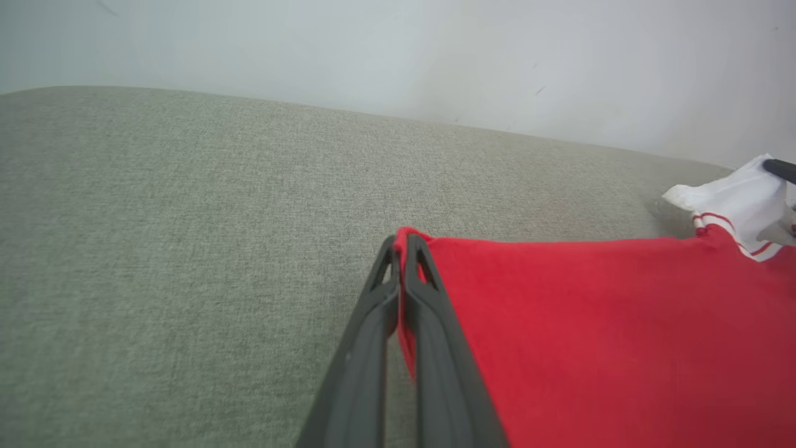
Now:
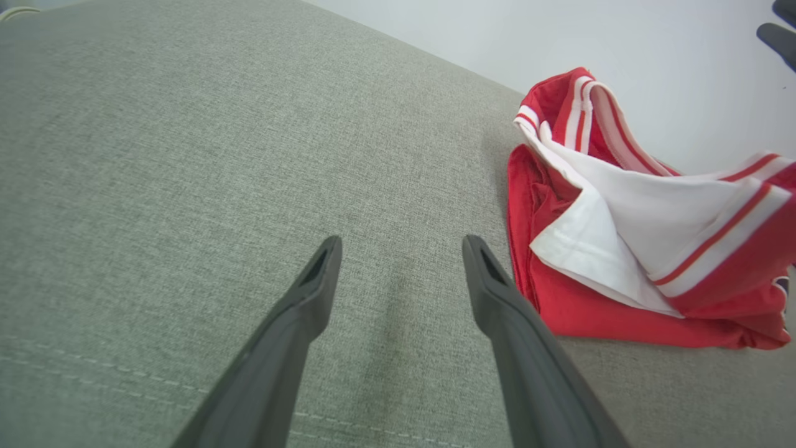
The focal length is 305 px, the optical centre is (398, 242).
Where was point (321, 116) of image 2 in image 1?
out of view
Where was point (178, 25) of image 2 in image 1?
out of view
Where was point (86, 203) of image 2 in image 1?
out of view
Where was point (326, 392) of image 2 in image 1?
out of view
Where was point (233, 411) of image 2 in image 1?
on the gripper
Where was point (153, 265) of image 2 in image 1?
out of view
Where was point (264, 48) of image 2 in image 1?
out of view
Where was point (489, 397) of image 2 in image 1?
out of view
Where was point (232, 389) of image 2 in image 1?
on the gripper
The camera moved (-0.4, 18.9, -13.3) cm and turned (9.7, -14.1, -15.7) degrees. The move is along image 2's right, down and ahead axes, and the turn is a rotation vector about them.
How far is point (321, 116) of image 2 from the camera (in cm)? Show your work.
Match in image 1: out of view, so can't triangulate
Depth by eye ≈ 19.0 cm
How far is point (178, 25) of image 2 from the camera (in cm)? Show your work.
Match in image 1: out of view, so can't triangulate
Depth by eye ≈ 20.6 cm
